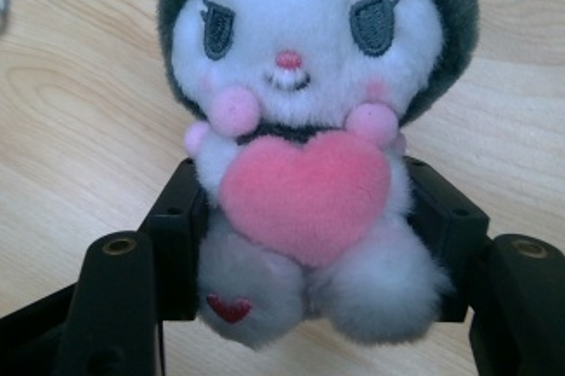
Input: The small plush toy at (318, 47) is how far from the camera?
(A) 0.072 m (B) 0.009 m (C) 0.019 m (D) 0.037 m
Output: (A)
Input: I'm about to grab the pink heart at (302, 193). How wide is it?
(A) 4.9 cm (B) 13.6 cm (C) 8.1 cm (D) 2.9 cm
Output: (D)
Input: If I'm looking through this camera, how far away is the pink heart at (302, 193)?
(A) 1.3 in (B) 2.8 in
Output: (B)
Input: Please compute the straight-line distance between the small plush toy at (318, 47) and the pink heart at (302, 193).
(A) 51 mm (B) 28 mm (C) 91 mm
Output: (B)
